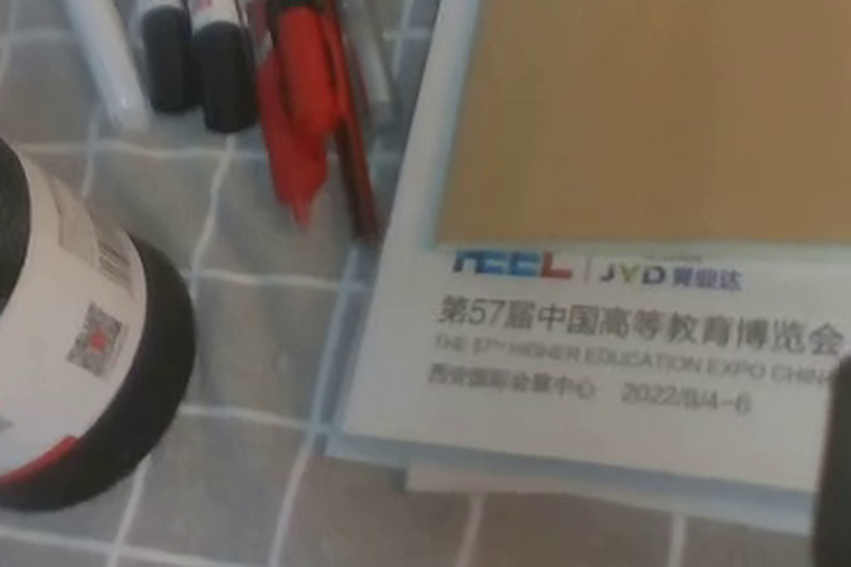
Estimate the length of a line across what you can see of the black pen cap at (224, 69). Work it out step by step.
True size ≈ 3.3 cm
Endpoints: (217, 24), (234, 130)
Size in the image = √((234 - 217)² + (130 - 24)²) = 107 px
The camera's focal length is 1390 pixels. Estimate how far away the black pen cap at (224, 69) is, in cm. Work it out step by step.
Distance = focal length × true size / size in the image = 1390 × 3.3 / 107 = 42.9 cm
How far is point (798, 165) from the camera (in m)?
0.312
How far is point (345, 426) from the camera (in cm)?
33.9
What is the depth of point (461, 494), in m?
0.336
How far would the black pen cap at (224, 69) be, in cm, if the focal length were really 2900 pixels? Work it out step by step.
Distance = focal length × true size / size in the image = 2900 × 3.3 / 107 = 89.4 cm
